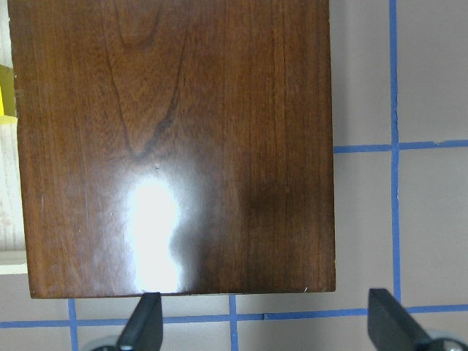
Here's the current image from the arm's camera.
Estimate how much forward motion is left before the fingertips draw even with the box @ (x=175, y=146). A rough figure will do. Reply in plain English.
The box @ (x=175, y=146) lies ahead of the gripper tips, along the gripper axis, by 13cm.
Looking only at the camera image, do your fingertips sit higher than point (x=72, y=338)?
Yes.
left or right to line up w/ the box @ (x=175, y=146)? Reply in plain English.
For alignment with the box @ (x=175, y=146), the direction of travel is left.
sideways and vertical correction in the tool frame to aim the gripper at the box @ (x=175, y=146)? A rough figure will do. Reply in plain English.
In the gripper frame, pointing the fingers straight at the box @ (x=175, y=146) calls for a shift of 6cm left and 7cm up.
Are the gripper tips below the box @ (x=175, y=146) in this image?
Yes.
